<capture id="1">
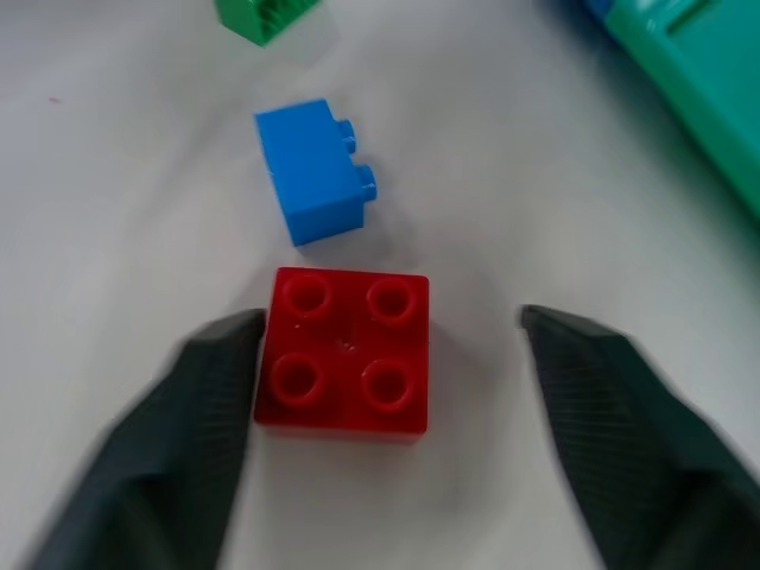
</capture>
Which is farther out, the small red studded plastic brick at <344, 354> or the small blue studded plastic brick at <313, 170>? the small blue studded plastic brick
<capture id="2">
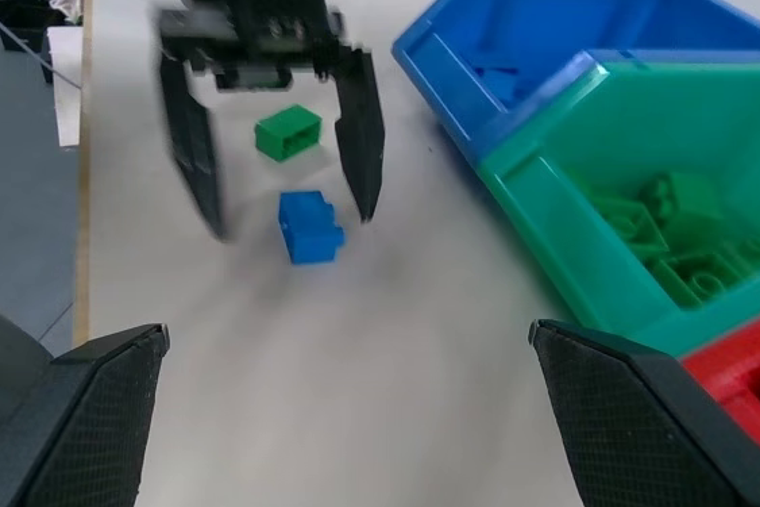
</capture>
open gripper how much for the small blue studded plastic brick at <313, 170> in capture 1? roughly 20 mm
